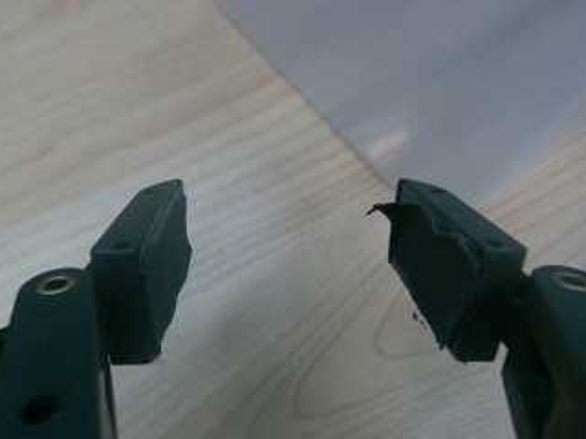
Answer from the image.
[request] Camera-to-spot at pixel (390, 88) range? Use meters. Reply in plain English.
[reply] The spot at pixel (390, 88) is at a depth of 0.176 metres.
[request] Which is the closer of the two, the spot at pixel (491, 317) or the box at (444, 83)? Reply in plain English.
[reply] Of the spot at pixel (491, 317) and the box at (444, 83), the camera is closer to the spot at pixel (491, 317).
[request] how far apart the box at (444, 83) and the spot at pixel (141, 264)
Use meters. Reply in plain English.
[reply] The 3D distance between the box at (444, 83) and the spot at pixel (141, 264) comes to 0.158 metres.
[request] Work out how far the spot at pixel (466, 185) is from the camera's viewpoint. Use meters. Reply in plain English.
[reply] The image puts the spot at pixel (466, 185) at a depth of 0.155 metres.
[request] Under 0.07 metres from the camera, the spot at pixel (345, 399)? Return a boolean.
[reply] False
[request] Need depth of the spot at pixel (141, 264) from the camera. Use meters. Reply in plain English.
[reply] The z-distance from the camera to the spot at pixel (141, 264) is 0.073 metres.
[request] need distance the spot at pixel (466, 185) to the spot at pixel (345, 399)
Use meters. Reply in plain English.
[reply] The distance separating the spot at pixel (466, 185) and the spot at pixel (345, 399) is roughly 0.090 metres.
